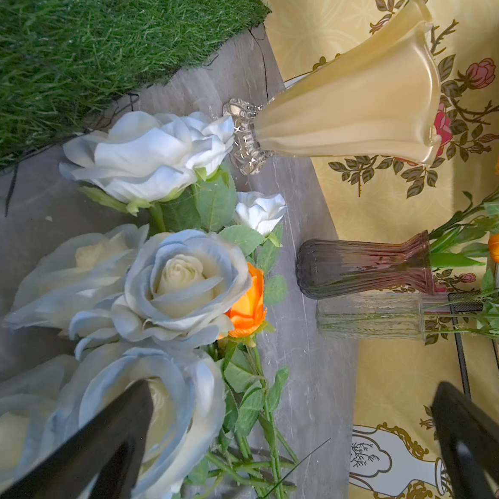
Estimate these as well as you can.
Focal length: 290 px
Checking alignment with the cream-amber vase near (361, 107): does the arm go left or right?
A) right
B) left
A
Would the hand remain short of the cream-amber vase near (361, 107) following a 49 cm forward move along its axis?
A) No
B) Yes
A
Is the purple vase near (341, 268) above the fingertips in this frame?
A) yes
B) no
A
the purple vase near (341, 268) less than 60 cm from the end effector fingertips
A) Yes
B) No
A
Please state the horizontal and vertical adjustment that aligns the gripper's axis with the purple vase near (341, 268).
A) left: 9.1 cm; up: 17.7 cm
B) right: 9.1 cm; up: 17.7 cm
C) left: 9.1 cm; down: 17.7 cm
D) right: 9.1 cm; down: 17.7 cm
D
